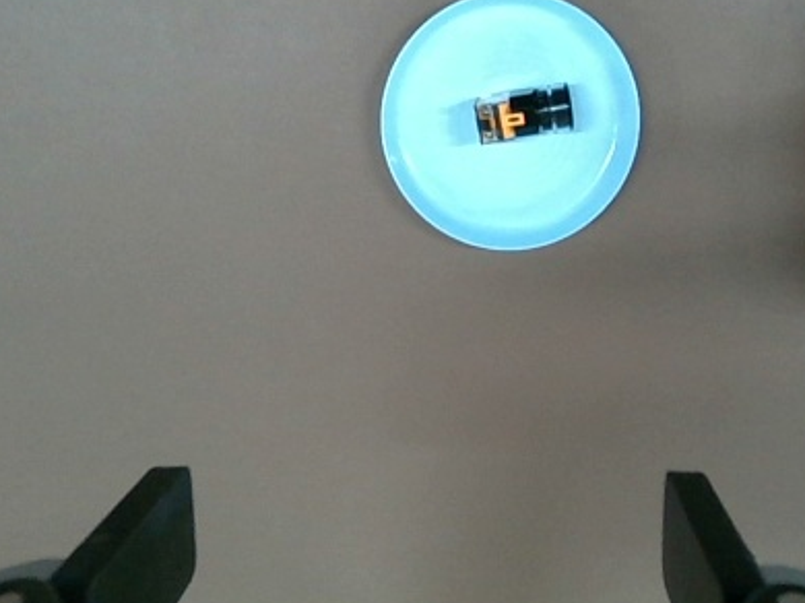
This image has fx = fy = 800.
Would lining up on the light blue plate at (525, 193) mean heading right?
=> yes
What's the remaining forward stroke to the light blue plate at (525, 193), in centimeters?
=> 43.9 cm
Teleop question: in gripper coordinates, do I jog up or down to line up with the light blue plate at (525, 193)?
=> up
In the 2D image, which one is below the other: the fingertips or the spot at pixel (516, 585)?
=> the spot at pixel (516, 585)
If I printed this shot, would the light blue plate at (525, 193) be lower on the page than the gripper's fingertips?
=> no
